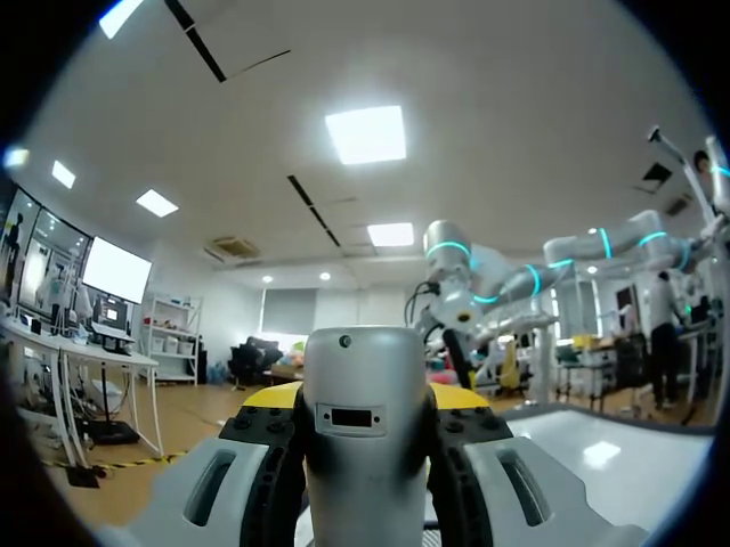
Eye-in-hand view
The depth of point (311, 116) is 1.57 meters.
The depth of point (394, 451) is 0.07 meters.
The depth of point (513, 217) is 2.79 meters.
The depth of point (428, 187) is 2.44 meters.
